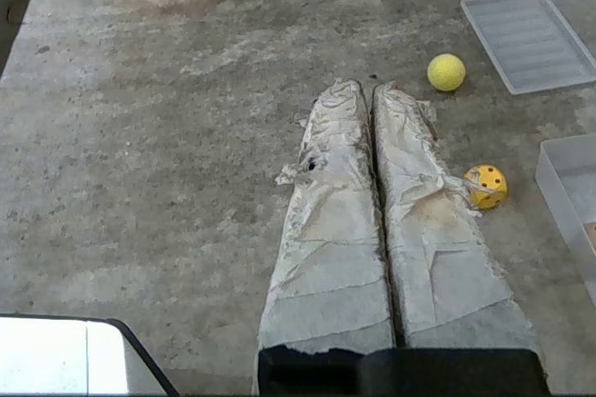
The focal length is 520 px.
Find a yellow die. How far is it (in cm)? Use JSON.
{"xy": [488, 184], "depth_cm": 77.4}
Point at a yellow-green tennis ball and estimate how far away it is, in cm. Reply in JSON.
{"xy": [445, 66], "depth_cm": 91.9}
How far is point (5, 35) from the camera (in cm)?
111.2
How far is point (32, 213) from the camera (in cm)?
84.0
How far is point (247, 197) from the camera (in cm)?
84.1
